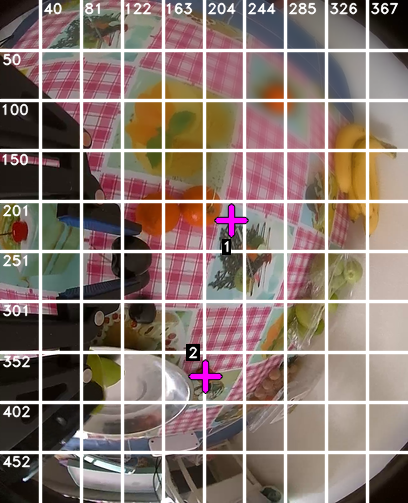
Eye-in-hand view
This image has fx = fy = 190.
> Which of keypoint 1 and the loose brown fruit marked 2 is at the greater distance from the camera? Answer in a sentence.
The more distant is the loose brown fruit marked 2.
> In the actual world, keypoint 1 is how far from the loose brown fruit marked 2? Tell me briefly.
Just about 21.8 cm.
